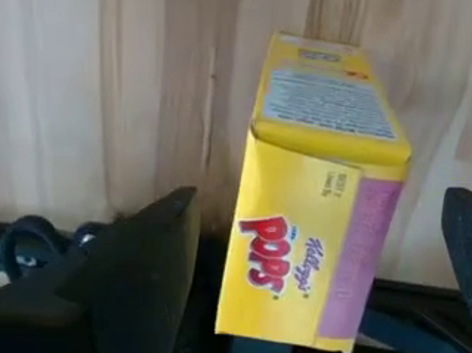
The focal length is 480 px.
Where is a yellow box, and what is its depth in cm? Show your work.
Pixel: (329, 148)
Edges: (241, 181), (394, 209)
Apparent span = √((394 - 241)² + (209 - 181)²) = 156 px
Physical span ≈ 4.0 cm
Depth = focal length · physical span / apparent span = 480 · 4.0 / 156 = 12.3 cm
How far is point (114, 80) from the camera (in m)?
0.243
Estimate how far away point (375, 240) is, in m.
0.128
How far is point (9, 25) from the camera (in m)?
0.235
